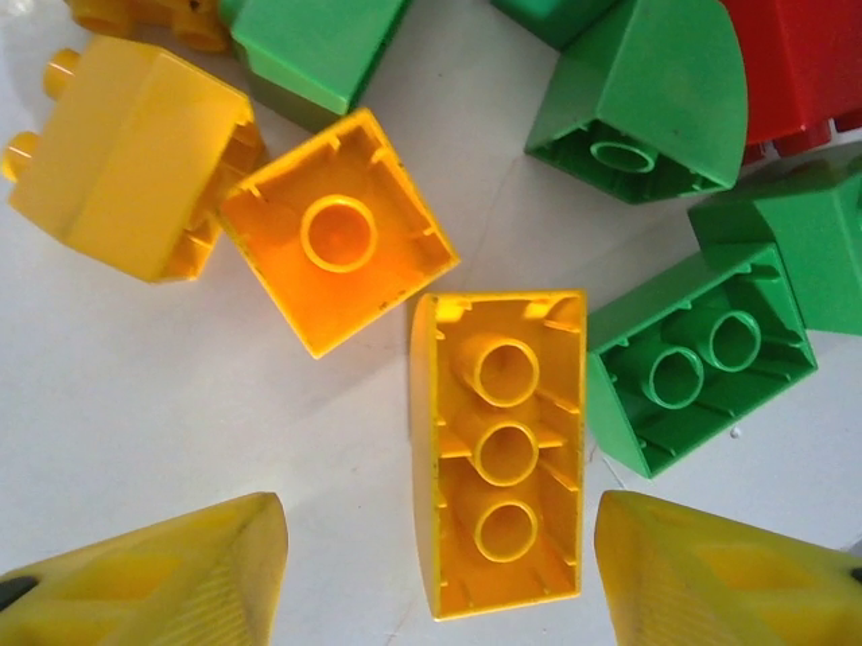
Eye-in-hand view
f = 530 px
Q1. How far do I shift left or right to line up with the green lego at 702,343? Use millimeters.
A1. right 56 mm

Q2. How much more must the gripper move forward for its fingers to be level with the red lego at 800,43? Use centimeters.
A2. around 4.2 cm

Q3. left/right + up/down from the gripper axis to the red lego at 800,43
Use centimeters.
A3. right 6.7 cm and up 7.6 cm

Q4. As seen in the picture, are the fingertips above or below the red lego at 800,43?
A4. below

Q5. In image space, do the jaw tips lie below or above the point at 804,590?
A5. above

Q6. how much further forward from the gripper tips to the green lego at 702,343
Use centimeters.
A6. around 3.1 cm

